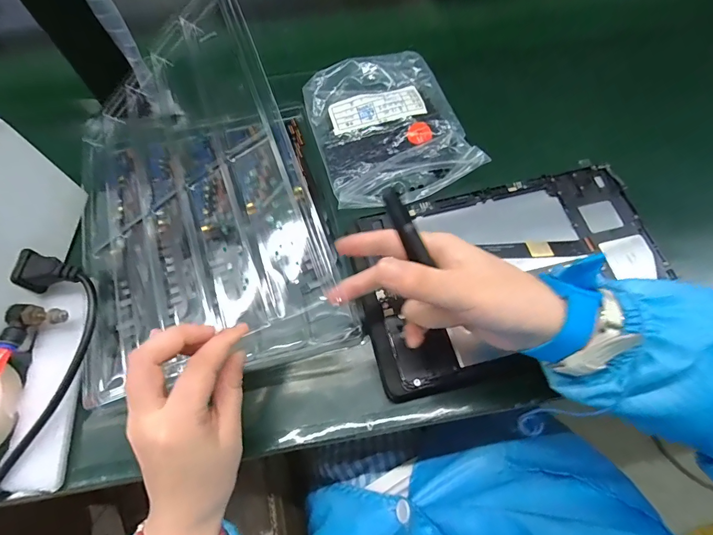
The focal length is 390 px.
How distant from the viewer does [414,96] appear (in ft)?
1.334

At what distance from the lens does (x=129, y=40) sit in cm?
34.9

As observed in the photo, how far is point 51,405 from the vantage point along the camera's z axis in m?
0.286

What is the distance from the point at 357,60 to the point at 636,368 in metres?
0.372

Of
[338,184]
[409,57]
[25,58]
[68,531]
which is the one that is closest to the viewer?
[338,184]

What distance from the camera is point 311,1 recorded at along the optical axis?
5.494 ft

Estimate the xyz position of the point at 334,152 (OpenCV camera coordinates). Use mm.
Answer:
(-22, -117, 391)

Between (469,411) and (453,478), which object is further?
(453,478)

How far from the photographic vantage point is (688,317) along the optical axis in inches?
8.53

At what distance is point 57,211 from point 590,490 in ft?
1.793

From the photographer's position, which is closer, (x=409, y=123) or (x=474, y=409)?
(x=474, y=409)

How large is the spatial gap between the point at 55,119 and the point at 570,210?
2.268ft

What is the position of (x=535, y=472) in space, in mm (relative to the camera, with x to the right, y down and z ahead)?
(175, 201, 378)

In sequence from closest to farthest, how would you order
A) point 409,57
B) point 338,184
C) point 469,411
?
point 469,411, point 338,184, point 409,57

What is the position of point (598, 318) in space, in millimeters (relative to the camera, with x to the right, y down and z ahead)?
(132, 28, 210)

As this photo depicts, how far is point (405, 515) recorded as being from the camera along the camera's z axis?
36.4cm

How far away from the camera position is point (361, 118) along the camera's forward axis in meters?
0.398

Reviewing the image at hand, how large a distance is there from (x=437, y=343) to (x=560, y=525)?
0.482 ft

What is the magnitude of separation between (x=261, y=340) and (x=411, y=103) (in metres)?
0.280

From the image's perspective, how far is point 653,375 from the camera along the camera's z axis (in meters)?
0.206

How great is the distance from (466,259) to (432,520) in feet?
0.827

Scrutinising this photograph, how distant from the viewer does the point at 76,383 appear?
298mm

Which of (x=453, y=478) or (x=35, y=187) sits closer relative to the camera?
(x=35, y=187)
